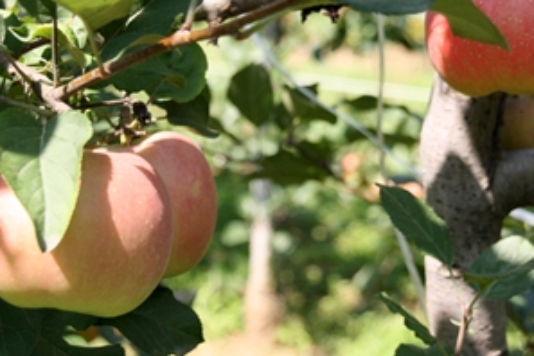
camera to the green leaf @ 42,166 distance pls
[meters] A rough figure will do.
approx. 0.61 metres
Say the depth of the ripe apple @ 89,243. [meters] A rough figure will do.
approx. 0.65 metres
